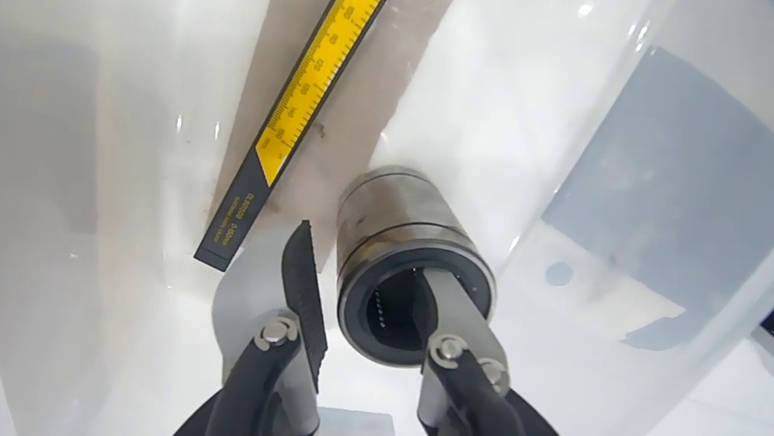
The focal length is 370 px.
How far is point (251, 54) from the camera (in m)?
0.140
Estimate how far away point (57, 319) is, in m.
0.132
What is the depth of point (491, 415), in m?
0.077
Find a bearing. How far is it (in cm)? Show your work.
Pixel: (404, 220)
Edge pixels: (336, 305), (460, 223)
Span in pixels = √((460 − 336)² + (305 − 223)²) = 149 px
Real span ≈ 5.0 cm
Depth = focal length × real span / span in pixels = 370 × 5.0 / 149 = 12.4 cm
